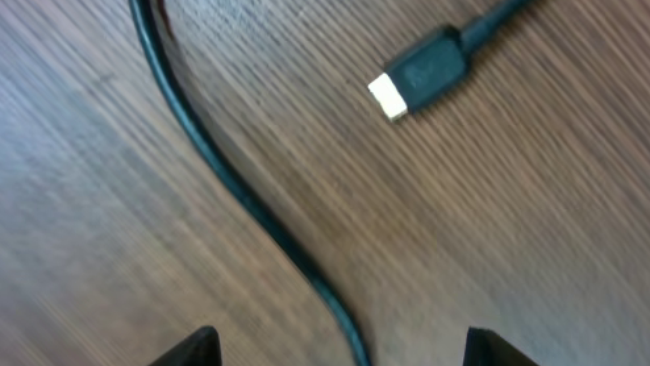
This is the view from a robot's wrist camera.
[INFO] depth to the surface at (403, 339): 13.3 centimeters
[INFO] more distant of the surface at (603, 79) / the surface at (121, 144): the surface at (121, 144)
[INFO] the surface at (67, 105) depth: 13.9 centimeters
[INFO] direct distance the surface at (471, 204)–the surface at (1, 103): 15.2 centimeters
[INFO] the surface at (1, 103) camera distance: 14.2 centimeters
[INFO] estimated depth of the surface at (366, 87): 12.5 centimeters
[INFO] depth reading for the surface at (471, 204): 12.5 centimeters
